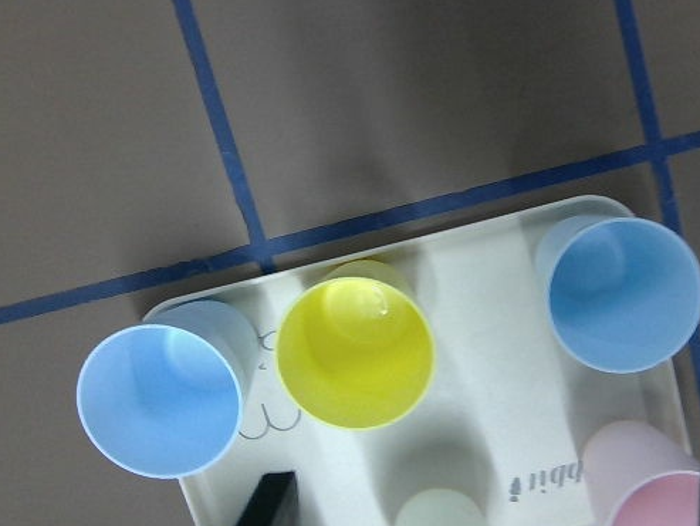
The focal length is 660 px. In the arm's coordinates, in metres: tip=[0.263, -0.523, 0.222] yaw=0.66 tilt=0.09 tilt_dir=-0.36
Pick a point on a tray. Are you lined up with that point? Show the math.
Tray: at (501, 422)
Going straight down, the gripper lands at: (448, 280)
Offset right in the image: about 0.031 m
Offset up in the image: about -0.087 m
Image right, in the arm's axes = (cos(yaw), sin(yaw)) = (cos(0.66), sin(0.66)) = (0.790, 0.613)
Image up, in the arm's axes = (-sin(yaw), cos(yaw)) = (-0.613, 0.790)
Move = offset right * image right + offset up * image up = 0.031 * (0.790, 0.613) + (-0.087) * (-0.613, 0.790) = (0.078, -0.050) m
Goal = tip + move = (0.263, -0.523) + (0.078, -0.050) = (0.341, -0.573) m
Distance to move = sqrt(0.078^2 + (-0.050)^2) = 0.093 m
Lined up (within 0.02 m)? 0.093 >= 0.02, so no
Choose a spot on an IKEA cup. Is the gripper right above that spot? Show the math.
IKEA cup: at (163, 383)
Going straight down, the gripper lands at: (448, 280)
Offset right in the image: about -0.153 m
Offset up in the image: about -0.047 m
Image right, in the arm's axes = (cos(yaw), sin(yaw)) = (cos(0.66), sin(0.66)) = (0.790, 0.613)
Image up, in the arm's axes = (-sin(yaw), cos(yaw)) = (-0.613, 0.790)
Move = offset right * image right + offset up * image up = -0.153 * (0.790, 0.613) + (-0.047) * (-0.613, 0.790) = (-0.092, -0.131) m
Goal = tip + move = (0.263, -0.523) + (-0.092, -0.131) = (0.171, -0.654) m
Distance to move = sqrt((-0.092)^2 + (-0.131)^2) = 0.160 m
Lined up (within 0.02 m)? 0.160 >= 0.02, so no
